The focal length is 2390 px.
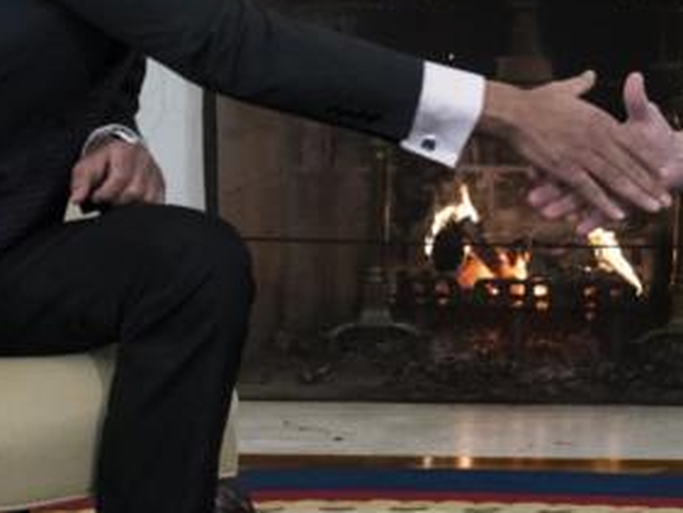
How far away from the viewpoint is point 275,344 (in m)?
4.82

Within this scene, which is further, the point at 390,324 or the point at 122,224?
the point at 390,324

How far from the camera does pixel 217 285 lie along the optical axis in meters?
2.52

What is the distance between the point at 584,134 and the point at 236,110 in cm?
213

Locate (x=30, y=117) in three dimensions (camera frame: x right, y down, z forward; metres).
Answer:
(-0.34, -0.15, 2.64)

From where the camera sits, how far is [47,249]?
2592mm

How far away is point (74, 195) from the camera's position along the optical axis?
2.70m

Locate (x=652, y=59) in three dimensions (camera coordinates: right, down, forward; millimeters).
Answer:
(603, -383, 4601)

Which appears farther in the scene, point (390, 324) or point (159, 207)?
point (390, 324)

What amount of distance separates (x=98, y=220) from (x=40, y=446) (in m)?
0.29

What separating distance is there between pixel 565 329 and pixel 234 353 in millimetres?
2201

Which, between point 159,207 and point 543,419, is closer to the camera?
point 159,207

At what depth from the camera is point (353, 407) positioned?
4.63 m

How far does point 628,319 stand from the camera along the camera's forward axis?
15.4 ft

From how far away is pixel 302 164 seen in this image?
15.7 feet

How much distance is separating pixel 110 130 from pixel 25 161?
0.54 feet

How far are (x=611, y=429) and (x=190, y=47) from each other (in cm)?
202

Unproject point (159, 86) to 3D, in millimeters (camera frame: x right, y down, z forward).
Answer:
(-357, -336, 4754)

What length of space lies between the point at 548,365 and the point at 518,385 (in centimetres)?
8

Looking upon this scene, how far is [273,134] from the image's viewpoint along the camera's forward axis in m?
4.78

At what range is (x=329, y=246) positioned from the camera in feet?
15.7
